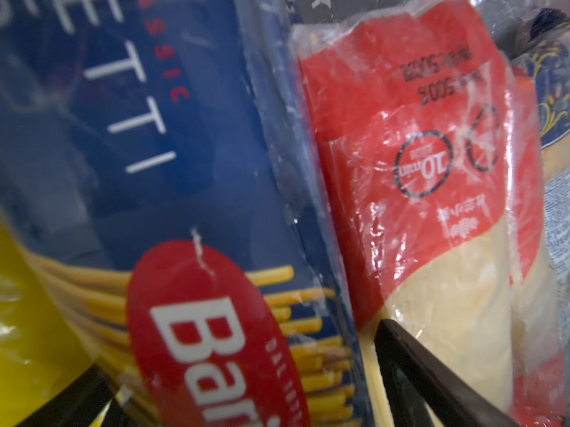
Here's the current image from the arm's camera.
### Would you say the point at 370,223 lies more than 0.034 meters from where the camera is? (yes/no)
Yes.

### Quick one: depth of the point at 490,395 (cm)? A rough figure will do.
13 centimeters.

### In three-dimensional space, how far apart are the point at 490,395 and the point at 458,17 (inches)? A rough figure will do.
6 inches.

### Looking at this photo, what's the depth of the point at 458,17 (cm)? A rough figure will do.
8 centimeters.

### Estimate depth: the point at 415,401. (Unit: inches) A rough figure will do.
3 inches.

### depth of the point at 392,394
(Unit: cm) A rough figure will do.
9 centimeters.

